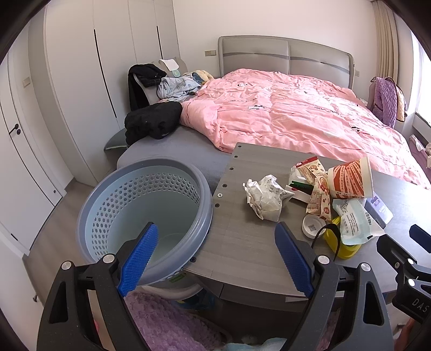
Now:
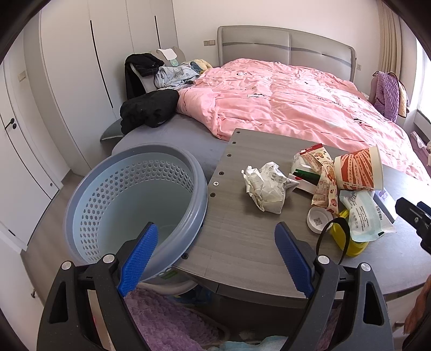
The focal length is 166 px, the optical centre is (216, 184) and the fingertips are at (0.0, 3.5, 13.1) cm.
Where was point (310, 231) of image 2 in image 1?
[305, 237]
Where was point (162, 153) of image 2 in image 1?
[168, 166]
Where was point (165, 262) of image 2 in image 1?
[174, 265]
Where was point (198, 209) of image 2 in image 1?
[205, 218]
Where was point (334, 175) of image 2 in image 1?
[327, 185]
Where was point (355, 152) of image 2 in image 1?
[347, 164]
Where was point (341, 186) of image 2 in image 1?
[334, 195]
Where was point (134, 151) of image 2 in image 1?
[142, 164]
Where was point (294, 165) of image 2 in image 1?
[291, 177]
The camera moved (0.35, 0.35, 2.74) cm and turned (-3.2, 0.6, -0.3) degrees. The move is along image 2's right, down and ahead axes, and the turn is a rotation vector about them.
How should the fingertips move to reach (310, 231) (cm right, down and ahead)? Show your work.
Same point in image 1: (305, 237)
Lens distortion: too large to triangulate
Estimated depth ≈ 18.9 cm
Right of the camera ≈ 12.5 cm
Down from the camera ≈ 6.3 cm
Offset = (right, down, depth) - fingertips = (12.5, 6.3, 18.9) - (0.0, 3.5, 13.1) = (12.5, 2.8, 5.8) cm
Between the fingers? no
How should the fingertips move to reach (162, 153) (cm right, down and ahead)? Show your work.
Same point in image 1: (168, 166)
Lens distortion: small
Corrected for the turn = (168, 166) rotated by (3.2, -0.6, 0.3) degrees = (166, 156)
Shift in x = 166 - 162 = 4 px, too small to triangulate
Estimated depth ≈ 30.5 cm
Right of the camera ≈ -10.5 cm
Down from the camera ≈ -6.0 cm
Offset = (right, down, depth) - fingertips = (-10.5, -6.0, 30.5) - (0.0, 3.5, 13.1) = (-10.5, -9.5, 17.4) cm
Between the fingers? no
